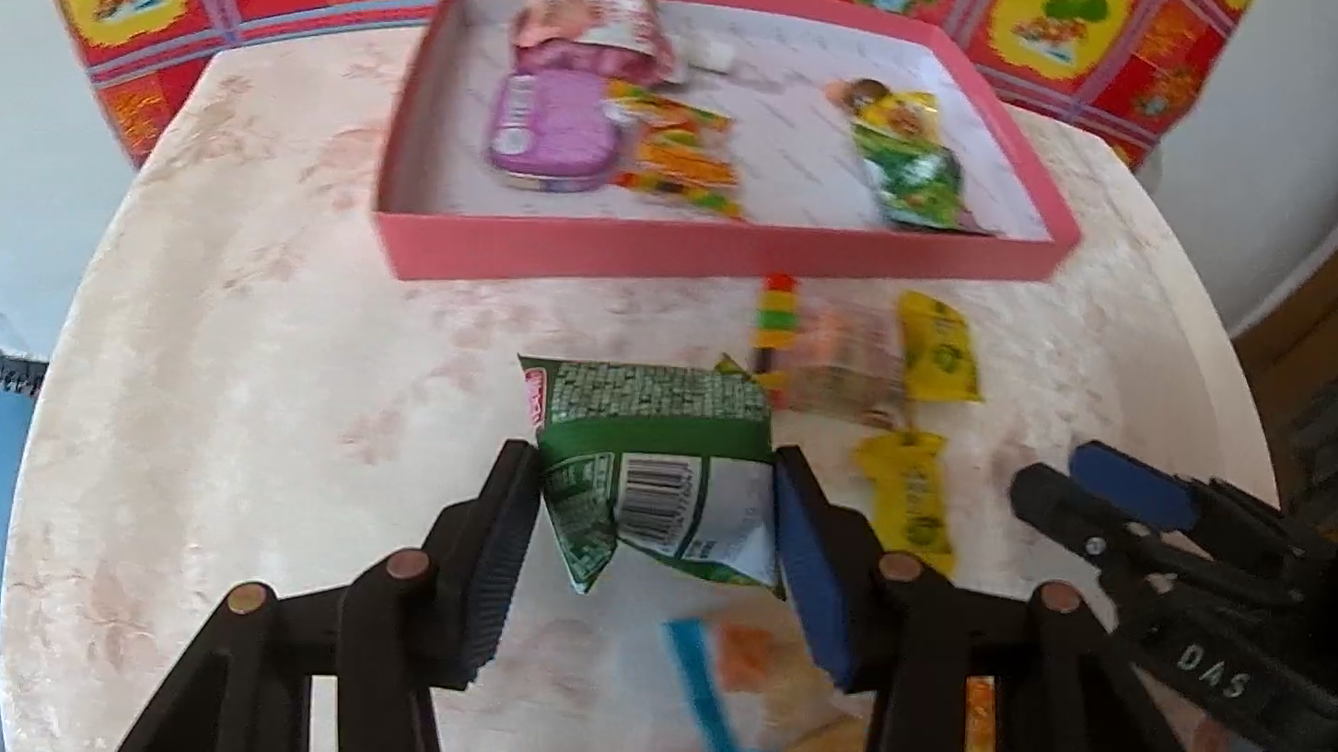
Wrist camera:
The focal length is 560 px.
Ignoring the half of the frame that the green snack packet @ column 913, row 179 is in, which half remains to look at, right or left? left
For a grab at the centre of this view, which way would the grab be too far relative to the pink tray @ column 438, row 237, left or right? right
